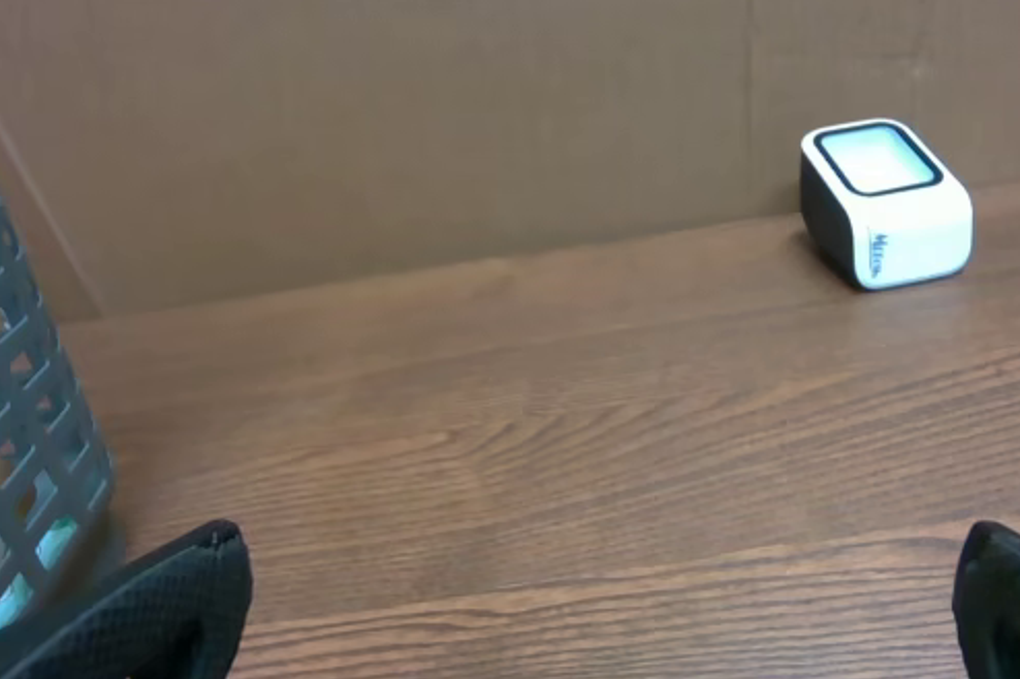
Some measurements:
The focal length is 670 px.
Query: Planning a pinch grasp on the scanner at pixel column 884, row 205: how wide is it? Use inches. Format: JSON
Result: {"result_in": 4.6}
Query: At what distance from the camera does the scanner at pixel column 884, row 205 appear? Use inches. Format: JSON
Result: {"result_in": 18.3}
